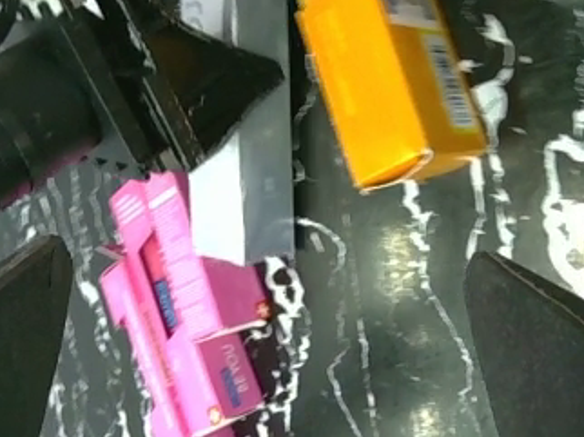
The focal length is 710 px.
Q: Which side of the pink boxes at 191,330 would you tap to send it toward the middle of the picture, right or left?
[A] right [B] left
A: [B]
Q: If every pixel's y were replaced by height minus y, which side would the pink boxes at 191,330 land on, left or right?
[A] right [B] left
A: [B]
